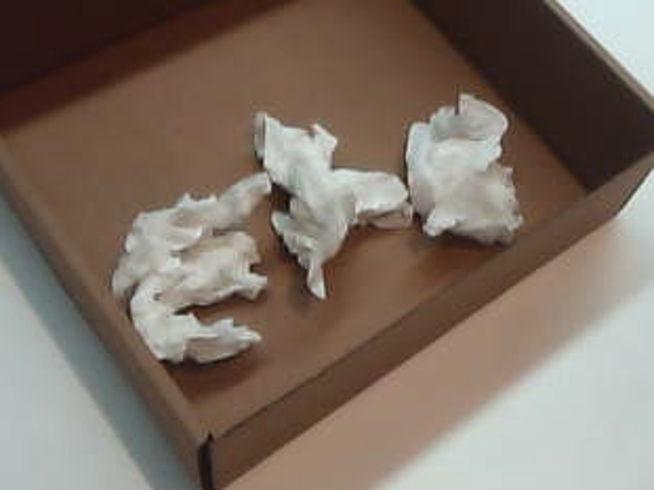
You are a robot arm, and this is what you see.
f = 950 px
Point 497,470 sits 0.337 m from the camera.
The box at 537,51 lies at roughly 0.374 m from the camera.
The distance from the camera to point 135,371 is 0.301 m.
